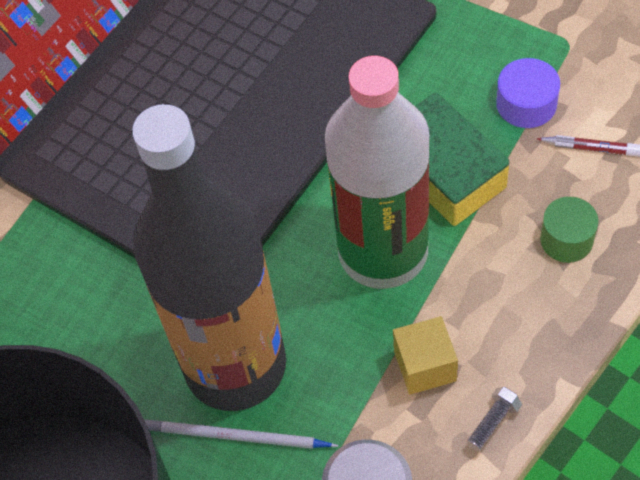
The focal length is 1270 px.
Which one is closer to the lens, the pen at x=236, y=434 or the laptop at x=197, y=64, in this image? the pen
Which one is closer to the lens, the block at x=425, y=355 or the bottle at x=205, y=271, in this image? the bottle
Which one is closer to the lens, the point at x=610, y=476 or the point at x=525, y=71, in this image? the point at x=525, y=71
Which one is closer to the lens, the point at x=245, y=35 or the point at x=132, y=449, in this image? the point at x=132, y=449
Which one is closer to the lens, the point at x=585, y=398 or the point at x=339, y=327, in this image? the point at x=339, y=327
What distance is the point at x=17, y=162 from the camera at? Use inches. 39.9 inches
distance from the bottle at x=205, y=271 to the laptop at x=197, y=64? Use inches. 13.8 inches
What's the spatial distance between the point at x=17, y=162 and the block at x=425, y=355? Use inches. 14.6 inches
